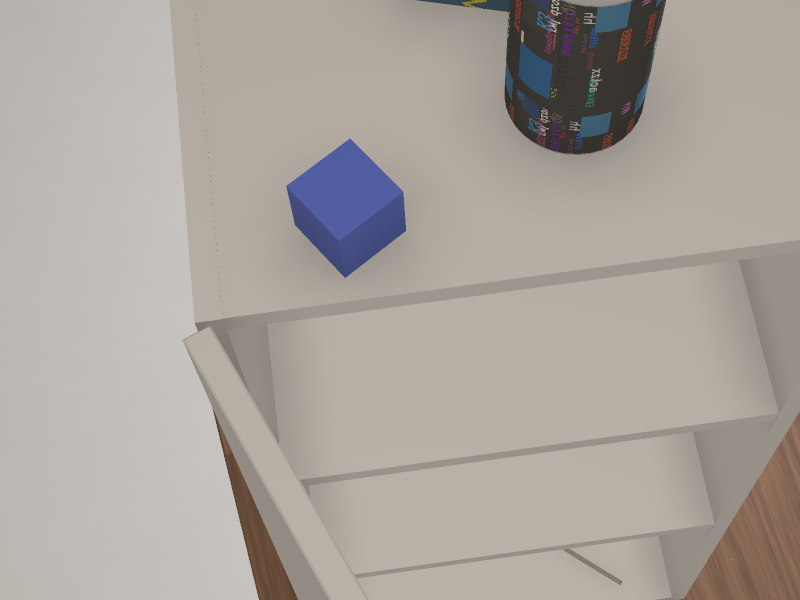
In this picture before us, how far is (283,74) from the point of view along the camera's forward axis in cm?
69.0

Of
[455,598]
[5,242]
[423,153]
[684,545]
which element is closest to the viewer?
[423,153]

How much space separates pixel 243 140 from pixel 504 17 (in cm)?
14.3

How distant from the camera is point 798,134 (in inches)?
26.19

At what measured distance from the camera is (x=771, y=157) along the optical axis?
66.1cm

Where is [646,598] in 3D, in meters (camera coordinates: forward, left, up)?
(1.296, -0.225, -0.272)

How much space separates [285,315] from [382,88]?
0.409 ft

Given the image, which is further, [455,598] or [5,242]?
[5,242]

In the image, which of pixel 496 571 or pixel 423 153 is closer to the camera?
pixel 423 153

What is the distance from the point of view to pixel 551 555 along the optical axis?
51.81 inches

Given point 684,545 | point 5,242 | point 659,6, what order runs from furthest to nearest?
point 5,242 > point 684,545 > point 659,6

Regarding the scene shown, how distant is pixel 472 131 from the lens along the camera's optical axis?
0.673 meters

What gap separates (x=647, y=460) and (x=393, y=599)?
1.053ft

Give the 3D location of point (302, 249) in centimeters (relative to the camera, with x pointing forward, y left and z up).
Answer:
(65.0, 4.5, 2.3)

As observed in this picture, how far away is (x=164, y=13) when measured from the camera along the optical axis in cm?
235.2

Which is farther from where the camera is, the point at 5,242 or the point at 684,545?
the point at 5,242

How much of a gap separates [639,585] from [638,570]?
0.014 meters

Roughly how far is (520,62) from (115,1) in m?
1.866

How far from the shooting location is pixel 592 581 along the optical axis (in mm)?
1304

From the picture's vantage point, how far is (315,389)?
0.878 m

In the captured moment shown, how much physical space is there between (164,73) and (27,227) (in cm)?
33.8

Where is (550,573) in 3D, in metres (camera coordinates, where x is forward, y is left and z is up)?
(1.309, -0.139, -0.252)

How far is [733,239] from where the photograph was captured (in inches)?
25.33
